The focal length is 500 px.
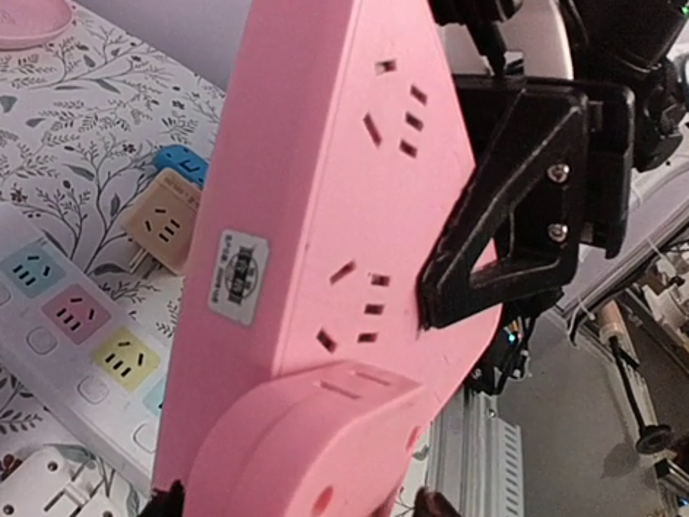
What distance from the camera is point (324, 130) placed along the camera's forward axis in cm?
8.4

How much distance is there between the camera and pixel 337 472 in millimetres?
72

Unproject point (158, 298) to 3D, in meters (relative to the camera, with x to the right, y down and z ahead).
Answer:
(-0.140, 0.030, 0.355)

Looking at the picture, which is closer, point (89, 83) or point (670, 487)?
point (89, 83)

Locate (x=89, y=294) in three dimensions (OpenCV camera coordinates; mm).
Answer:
(-160, 23, 285)

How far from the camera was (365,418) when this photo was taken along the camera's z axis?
76 mm

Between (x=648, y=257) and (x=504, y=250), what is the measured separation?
698 mm

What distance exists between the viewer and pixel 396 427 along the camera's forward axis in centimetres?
8.6

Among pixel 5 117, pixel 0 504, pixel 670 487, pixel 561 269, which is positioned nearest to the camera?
pixel 561 269

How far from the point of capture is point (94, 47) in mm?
533

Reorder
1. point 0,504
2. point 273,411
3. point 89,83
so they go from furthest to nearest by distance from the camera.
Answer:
point 89,83
point 0,504
point 273,411

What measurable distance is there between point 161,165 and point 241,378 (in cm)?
38.9

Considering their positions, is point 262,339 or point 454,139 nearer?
point 262,339

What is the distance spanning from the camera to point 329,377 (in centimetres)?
8.8

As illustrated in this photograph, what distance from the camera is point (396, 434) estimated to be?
8.8cm

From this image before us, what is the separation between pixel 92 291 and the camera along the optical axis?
0.946ft

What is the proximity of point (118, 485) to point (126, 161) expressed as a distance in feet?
0.993

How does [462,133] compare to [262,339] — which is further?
[462,133]

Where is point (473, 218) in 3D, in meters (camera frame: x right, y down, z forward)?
(0.033, -0.010, 0.124)

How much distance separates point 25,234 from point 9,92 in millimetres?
223

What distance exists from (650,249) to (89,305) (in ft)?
2.532

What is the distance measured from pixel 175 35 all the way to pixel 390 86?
0.692 m

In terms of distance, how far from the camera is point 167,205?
334mm
